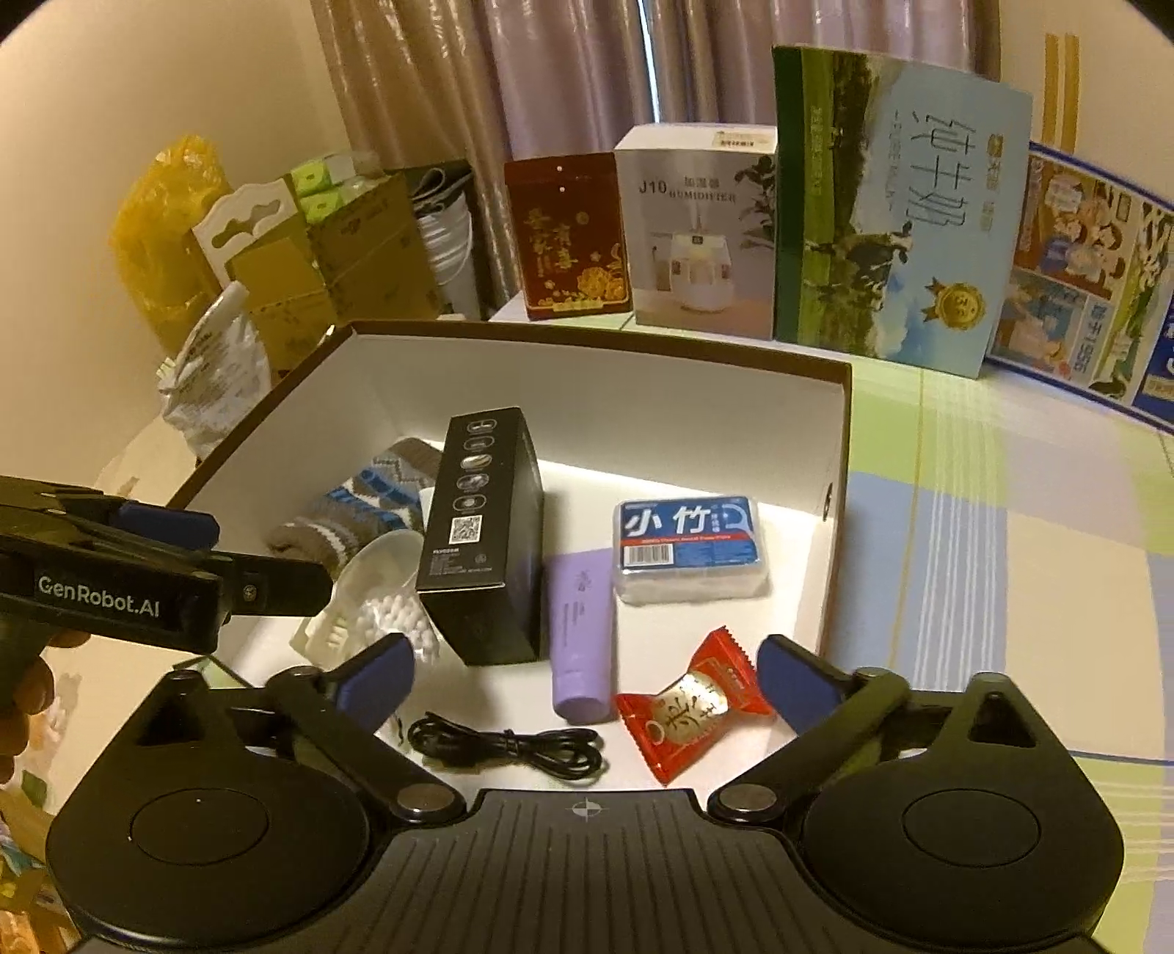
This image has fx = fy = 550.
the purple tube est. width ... 1.3 inches
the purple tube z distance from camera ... 11.5 inches
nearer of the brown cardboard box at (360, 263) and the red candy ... the red candy
